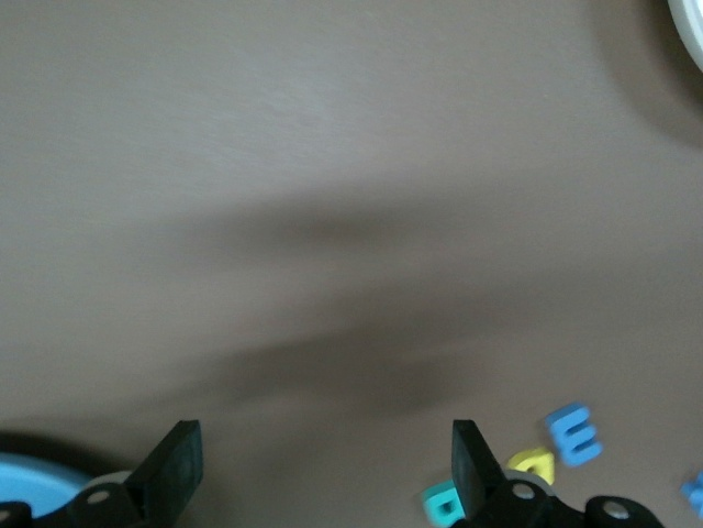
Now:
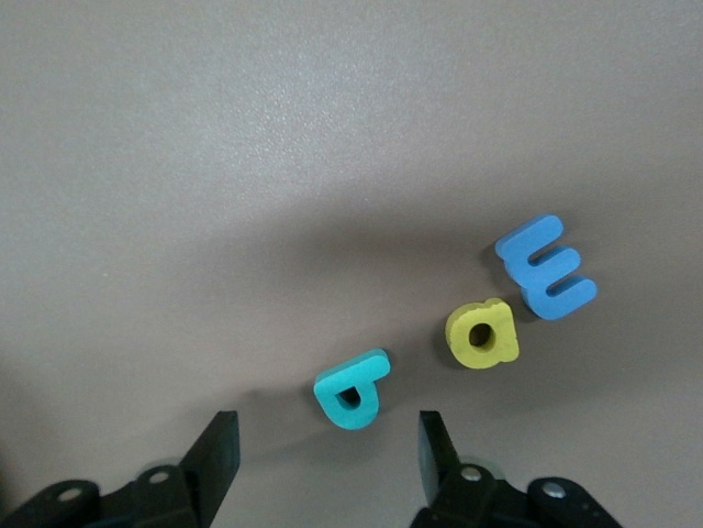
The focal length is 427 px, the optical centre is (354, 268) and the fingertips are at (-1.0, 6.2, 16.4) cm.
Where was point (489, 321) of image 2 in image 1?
[539, 464]
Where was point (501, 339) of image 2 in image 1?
[544, 474]
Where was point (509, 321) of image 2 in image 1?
[551, 464]
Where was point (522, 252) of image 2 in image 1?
[564, 427]
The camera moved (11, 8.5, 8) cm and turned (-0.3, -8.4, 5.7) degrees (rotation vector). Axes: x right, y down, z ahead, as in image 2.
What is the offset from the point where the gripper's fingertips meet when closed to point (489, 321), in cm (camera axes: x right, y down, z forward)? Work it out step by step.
Same point in image 1: (539, 464)
Lens distortion: small
Without the rotation = (539, 464) rotated by (0.3, 8.4, -5.7) degrees = (639, 453)
Shift in x = 639 - 489 = 150 px
Pixels from centre = 639 - 354 = 285 px
Depth = (focal length * move right - pixels from centre * move ahead) / shift = (427 * 11 - 285 * 8) / 150 = (4697 - 2280) / 150 = 2417 / 150 = 16.1 cm
Right of the camera = (x - centre x) * depth / focal length = (489 - 354) * 16.1 / 427 = 5.1 cm
Down from the camera = (y - centre y) * depth / focal length = (321 - 268) * 16.1 / 427 = 2.0 cm
From the fingertips = (right, down, depth) - fingertips = (5.1, 2.0, 16.1) - (-1.0, 6.2, 16.4) = (6.1, -4.2, -0.3) cm
Would closing now pinch that exact spot? no
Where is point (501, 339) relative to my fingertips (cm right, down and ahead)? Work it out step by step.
Same point in image 1: (544, 474)
Lens distortion: small
Without the rotation = (544, 474) rotated by (0.3, 8.4, -5.7) degrees = (646, 464)
Shift in x = 646 - 501 = 145 px
Pixels from centre = 646 - 354 = 292 px
Depth = (focal length * move right - pixels from centre * move ahead) / shift = (427 * 11 - 292 * 8) / 145 = (4697 - 2336) / 145 = 2361 / 145 = 16.3 cm
Right of the camera = (x - centre x) * depth / focal length = (501 - 354) * 16.3 / 427 = 5.6 cm
Down from the camera = (y - centre y) * depth / focal length = (339 - 268) * 16.3 / 427 = 2.7 cm
From the fingertips = (right, down, depth) - fingertips = (5.6, 2.7, 16.3) - (-1.0, 6.2, 16.4) = (6.6, -3.5, -0.1) cm
Would closing now pinch that exact spot? no
